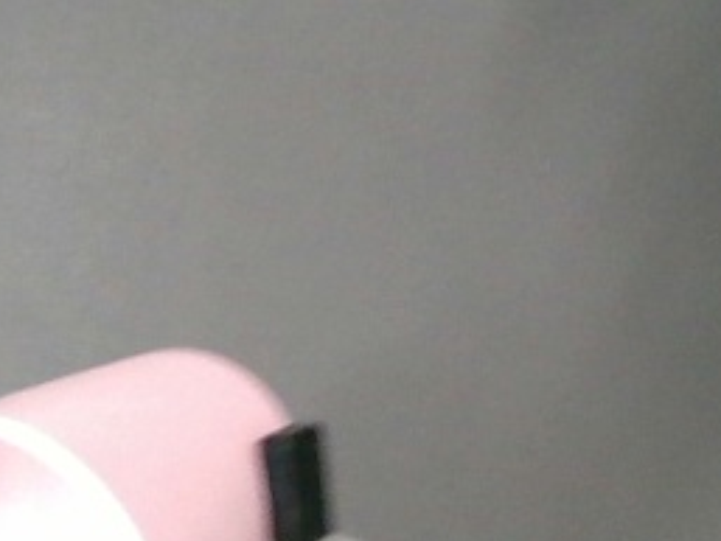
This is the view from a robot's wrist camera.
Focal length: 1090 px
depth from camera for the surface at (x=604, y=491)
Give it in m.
around 0.671 metres
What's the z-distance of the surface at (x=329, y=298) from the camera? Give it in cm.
around 62.3 centimetres
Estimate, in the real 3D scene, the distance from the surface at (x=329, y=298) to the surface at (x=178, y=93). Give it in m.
around 0.143 metres
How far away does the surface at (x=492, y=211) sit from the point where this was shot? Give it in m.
around 0.602 metres
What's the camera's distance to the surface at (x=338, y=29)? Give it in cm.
around 56.5 centimetres
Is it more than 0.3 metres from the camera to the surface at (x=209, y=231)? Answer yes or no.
yes
